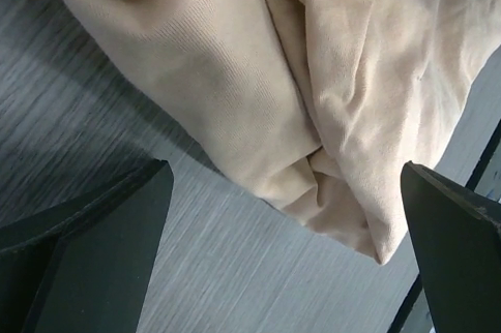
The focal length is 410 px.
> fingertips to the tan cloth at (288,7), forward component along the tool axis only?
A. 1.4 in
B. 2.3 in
A. 1.4 in
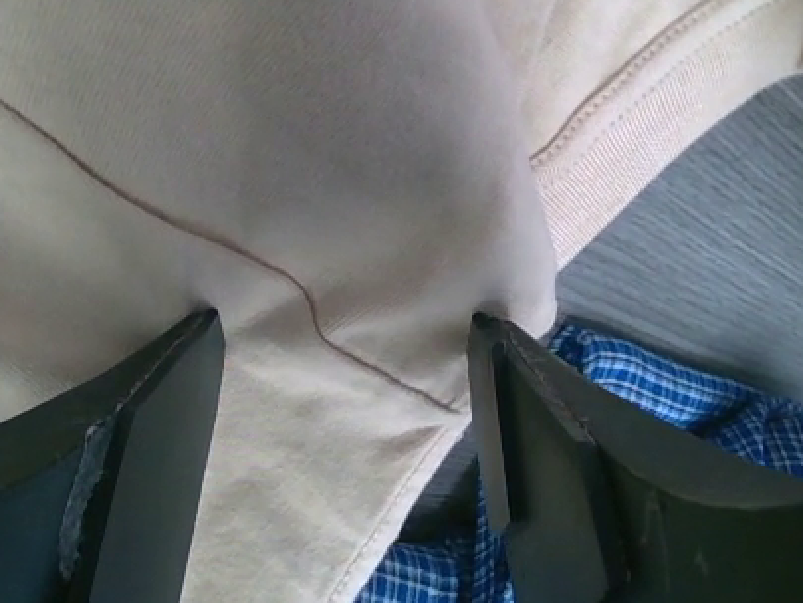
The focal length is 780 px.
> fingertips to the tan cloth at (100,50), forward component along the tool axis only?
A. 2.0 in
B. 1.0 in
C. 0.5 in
C. 0.5 in
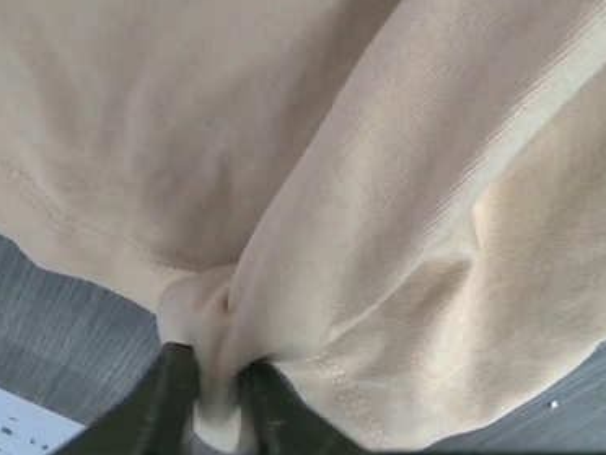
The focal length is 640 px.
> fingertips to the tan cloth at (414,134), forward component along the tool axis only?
0.5 in
